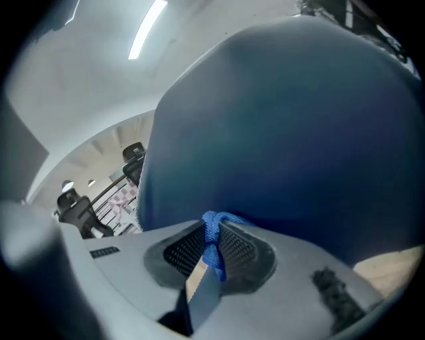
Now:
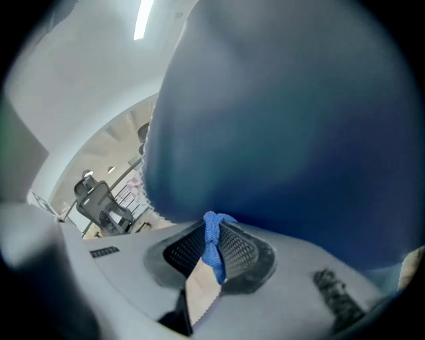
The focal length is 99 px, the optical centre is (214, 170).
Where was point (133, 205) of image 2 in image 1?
[114, 223]
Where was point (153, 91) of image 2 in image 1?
[141, 110]
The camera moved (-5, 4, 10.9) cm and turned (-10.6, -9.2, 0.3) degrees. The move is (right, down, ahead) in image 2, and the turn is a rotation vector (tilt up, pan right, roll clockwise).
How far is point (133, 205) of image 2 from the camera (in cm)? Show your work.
Same point in image 1: (114, 223)
Lens distortion: too large to triangulate
Depth ≈ 206.6 cm
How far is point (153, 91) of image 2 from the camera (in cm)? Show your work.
Same point in image 1: (141, 110)
Lens distortion: too large to triangulate
Depth ≈ 197.6 cm
